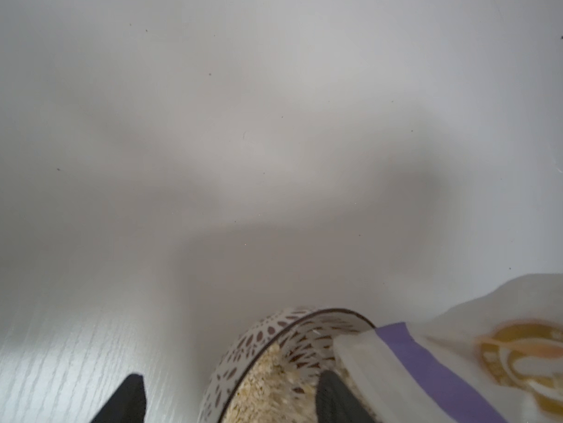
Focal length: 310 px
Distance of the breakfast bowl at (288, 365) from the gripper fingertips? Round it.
approximately 7 cm
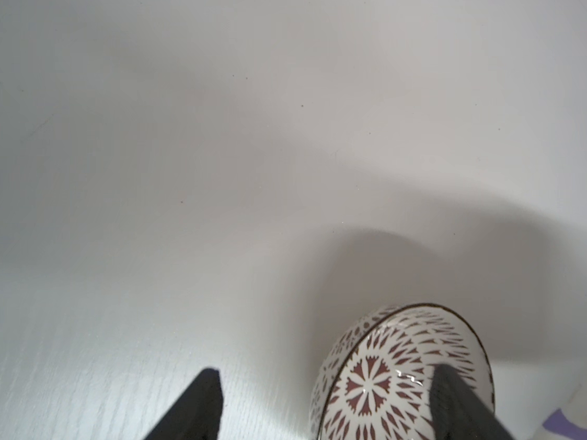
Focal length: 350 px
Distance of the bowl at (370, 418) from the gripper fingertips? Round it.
approximately 14 cm
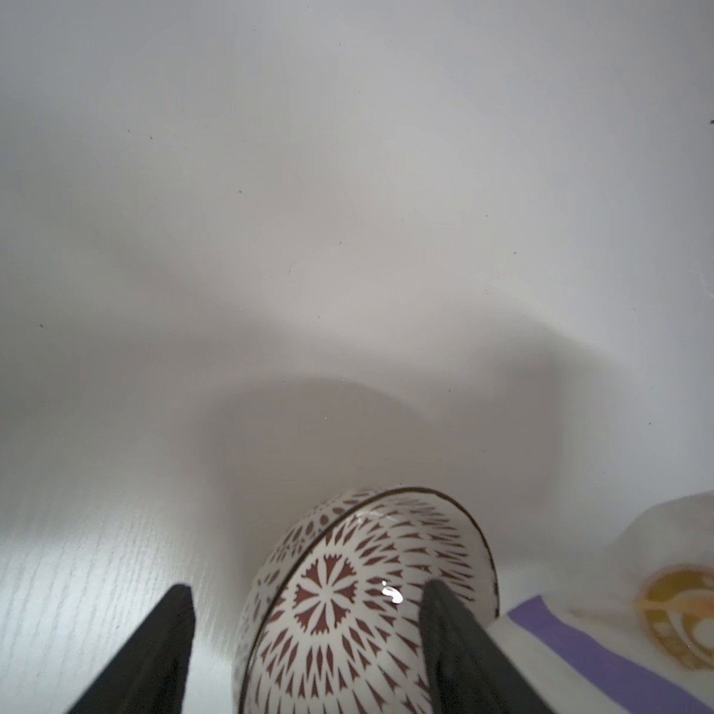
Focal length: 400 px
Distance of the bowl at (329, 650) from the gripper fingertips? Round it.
approximately 9 cm
